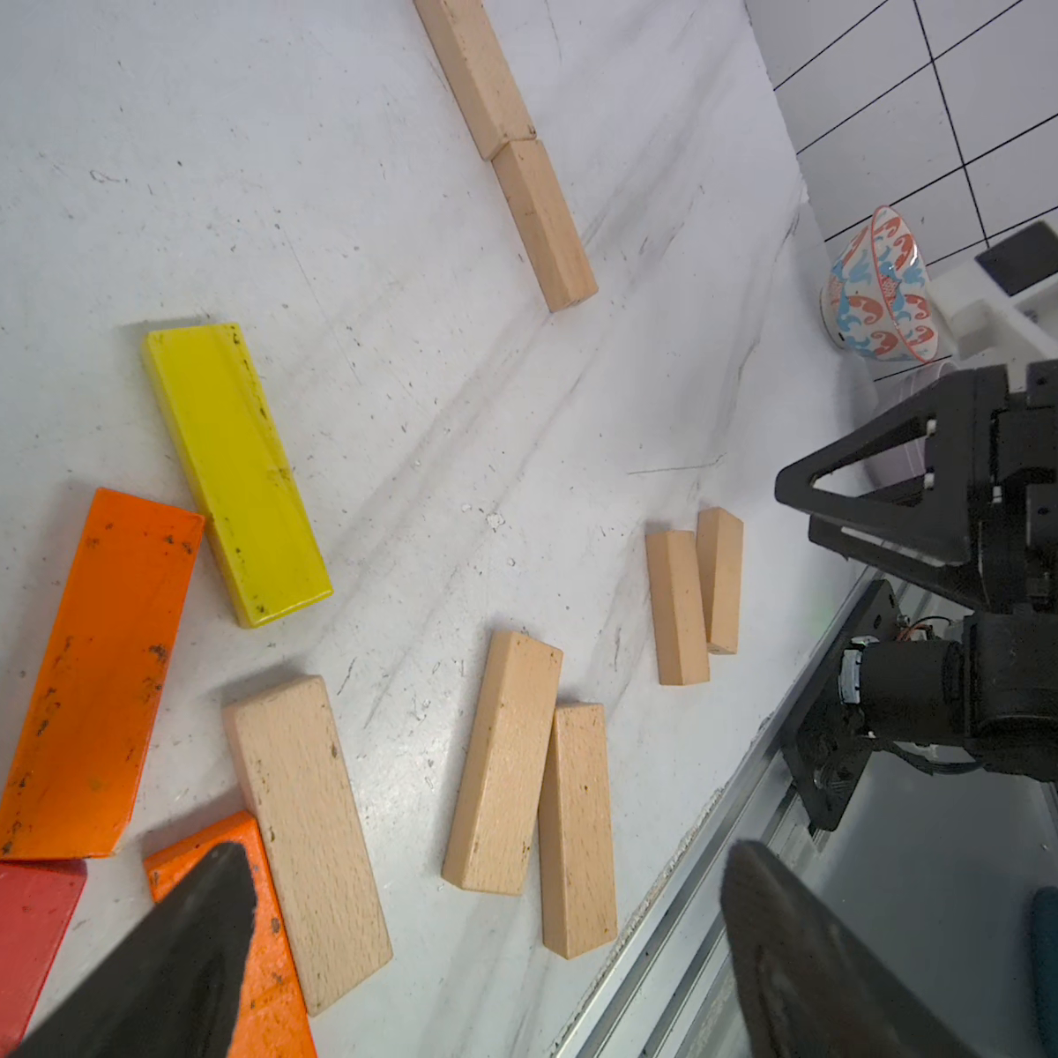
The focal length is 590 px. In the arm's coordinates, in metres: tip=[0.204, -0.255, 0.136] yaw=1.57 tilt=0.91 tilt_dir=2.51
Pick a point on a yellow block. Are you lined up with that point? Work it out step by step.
Yellow block: at (240, 478)
Spot straight below the gripper: (264, 781)
Error right in the picture ≈ -0.015 m
Error up in the picture ≈ 0.085 m
Picture right, in the arm's axes = (cos(yaw), sin(yaw)) = (cos(1.57), sin(1.57)) = (0.001, 1.000)
Picture up, in the arm's axes = (-sin(yaw), cos(yaw)) = (-1.000, 0.001)
Move = error right × picture right + error up × picture up = -0.015 × (0.001, 1.000) + 0.085 × (-1.000, 0.001) = (-0.085, -0.015) m
Goal = tip + move = (0.204, -0.255) + (-0.085, -0.015) = (0.119, -0.270) m
Length of the move = √((-0.085)² + (-0.015)²) = 0.086 m
Lined up (within 0.02 m)? 0.086 ≥ 0.02, so no
